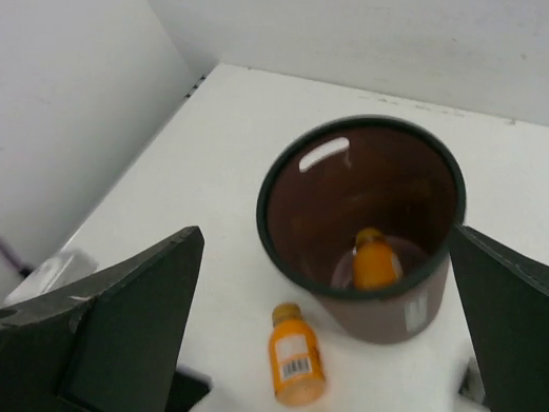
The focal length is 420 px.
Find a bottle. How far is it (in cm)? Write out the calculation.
Position in the image: (299, 381)
Edges: (270, 358), (318, 350)
Apparent size = √((318 − 270)² + (358 − 350)²) = 49 px
Physical size ≈ 5.7 cm
Depth = focal length × physical size / apparent size = 420 × 5.7 / 49 = 48.9 cm
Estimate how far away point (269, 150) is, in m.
0.766
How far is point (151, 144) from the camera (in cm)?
84.5
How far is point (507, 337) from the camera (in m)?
0.101
